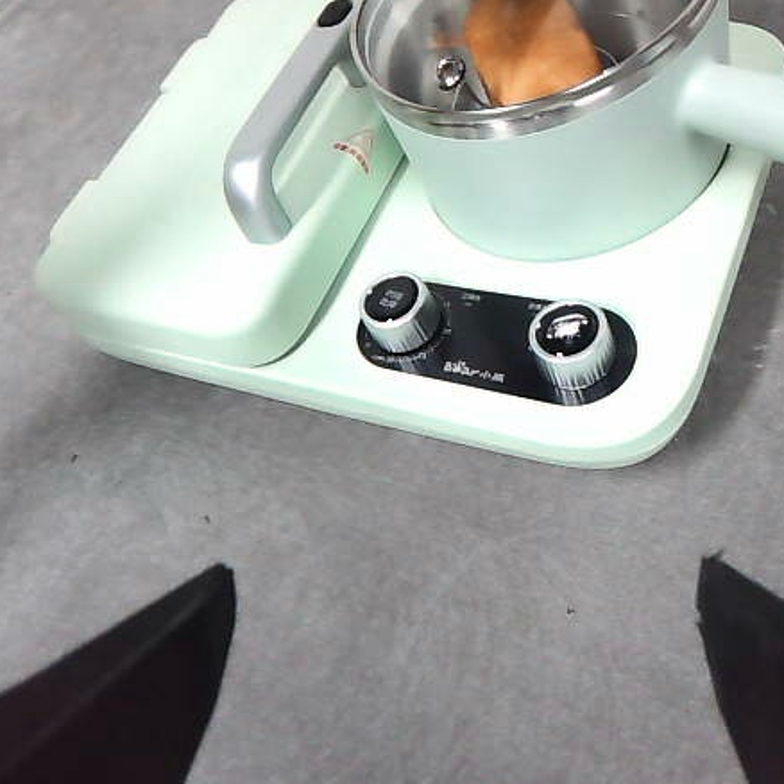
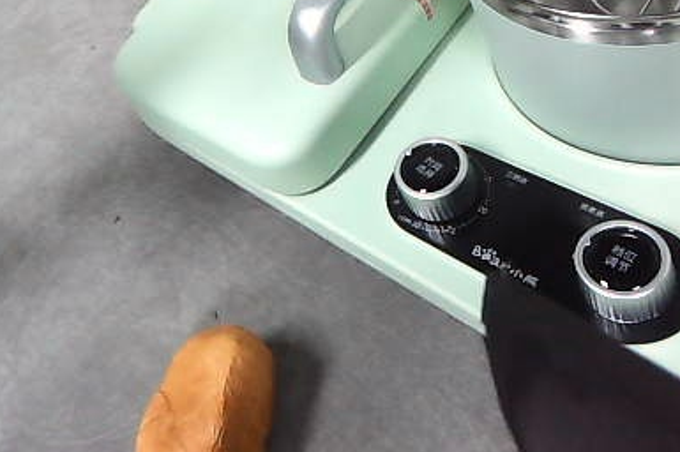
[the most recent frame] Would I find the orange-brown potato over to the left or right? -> left
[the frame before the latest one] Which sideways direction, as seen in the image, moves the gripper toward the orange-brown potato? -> right
